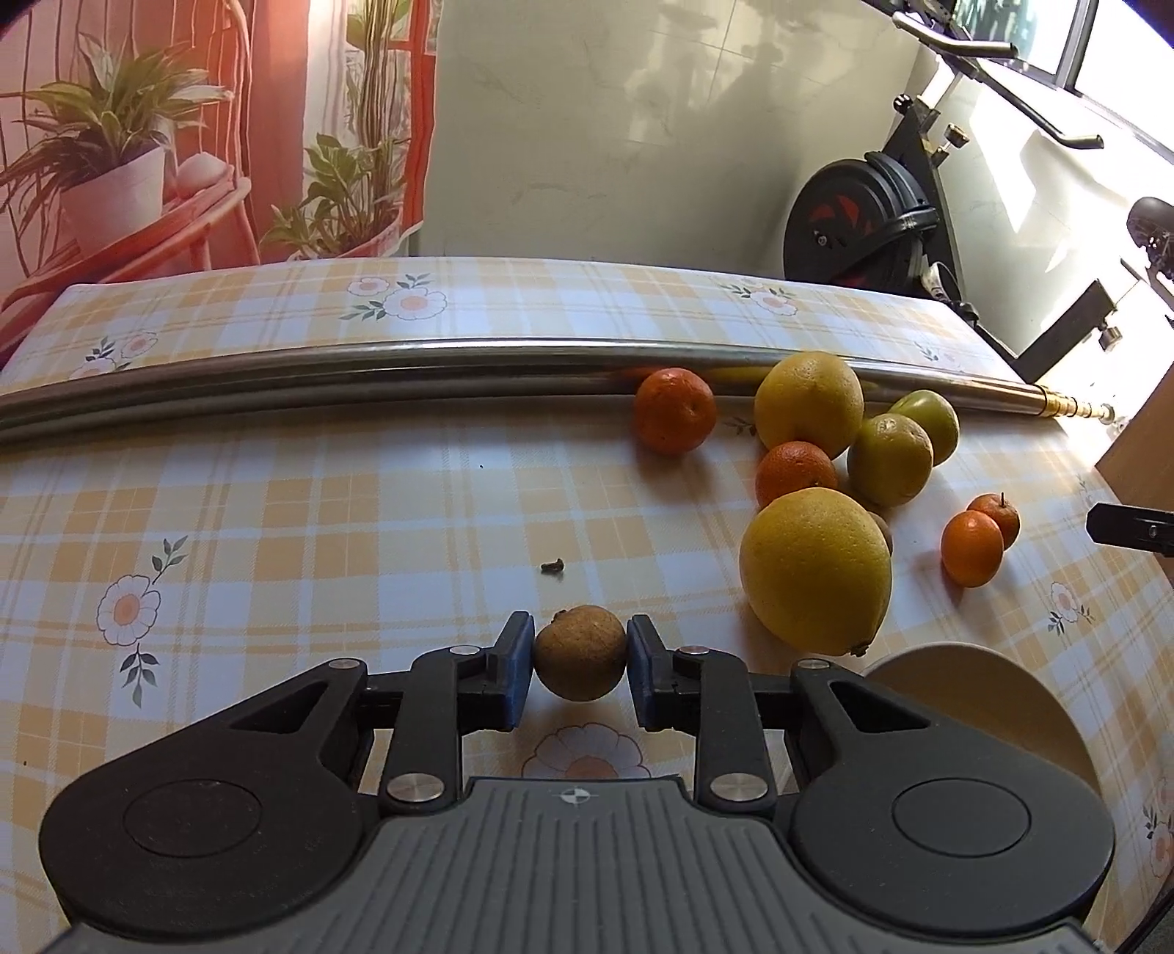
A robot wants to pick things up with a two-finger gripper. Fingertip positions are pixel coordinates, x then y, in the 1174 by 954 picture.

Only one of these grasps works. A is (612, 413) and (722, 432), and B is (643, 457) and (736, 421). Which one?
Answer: A

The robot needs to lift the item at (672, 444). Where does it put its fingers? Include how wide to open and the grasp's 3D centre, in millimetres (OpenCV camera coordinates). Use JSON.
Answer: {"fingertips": [[616, 421], [720, 440]], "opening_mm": 51, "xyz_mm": [43, -30, 251]}

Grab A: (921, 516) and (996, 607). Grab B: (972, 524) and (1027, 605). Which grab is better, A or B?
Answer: A

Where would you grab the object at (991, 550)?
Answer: [[945, 518], [972, 605]]

